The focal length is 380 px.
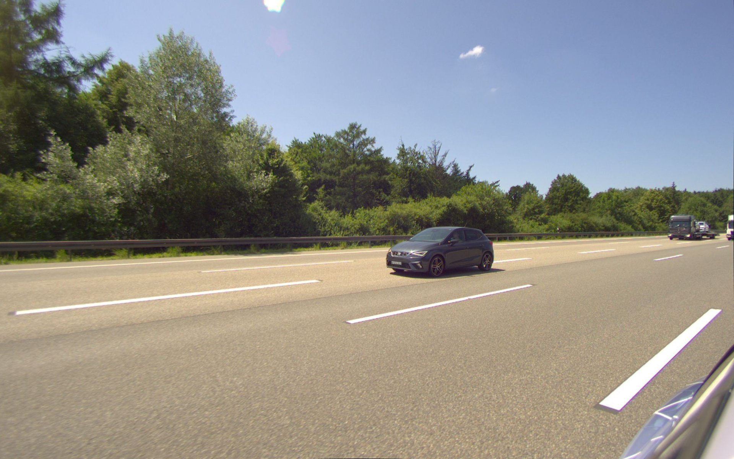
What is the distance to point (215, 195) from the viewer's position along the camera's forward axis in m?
25.9

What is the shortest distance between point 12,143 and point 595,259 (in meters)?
34.2

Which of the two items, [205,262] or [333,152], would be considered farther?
[333,152]

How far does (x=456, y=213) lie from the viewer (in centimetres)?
3958

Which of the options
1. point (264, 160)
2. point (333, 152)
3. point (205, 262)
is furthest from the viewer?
point (333, 152)

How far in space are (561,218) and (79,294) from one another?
60909mm

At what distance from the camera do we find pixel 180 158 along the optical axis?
20897 mm

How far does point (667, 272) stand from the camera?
12.6 m

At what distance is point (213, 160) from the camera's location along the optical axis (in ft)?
70.4

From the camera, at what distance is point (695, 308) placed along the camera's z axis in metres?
6.98

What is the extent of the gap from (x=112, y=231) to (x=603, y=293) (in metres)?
22.1

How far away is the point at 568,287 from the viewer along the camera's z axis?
30.2 feet

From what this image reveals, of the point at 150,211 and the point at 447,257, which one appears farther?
the point at 150,211

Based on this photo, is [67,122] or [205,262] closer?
[205,262]

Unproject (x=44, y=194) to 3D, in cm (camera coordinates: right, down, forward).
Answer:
(-1546, -145, 1847)

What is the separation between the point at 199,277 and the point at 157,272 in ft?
5.55

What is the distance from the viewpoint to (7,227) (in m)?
17.6

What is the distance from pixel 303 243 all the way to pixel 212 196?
662cm

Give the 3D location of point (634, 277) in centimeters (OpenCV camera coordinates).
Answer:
(802, 148, 1118)

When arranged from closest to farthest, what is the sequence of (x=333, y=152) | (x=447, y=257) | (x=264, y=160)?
(x=447, y=257)
(x=264, y=160)
(x=333, y=152)

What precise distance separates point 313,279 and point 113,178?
609 inches

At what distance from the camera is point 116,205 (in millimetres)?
20134

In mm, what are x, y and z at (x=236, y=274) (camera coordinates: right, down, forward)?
(-3649, 1369, 11062)
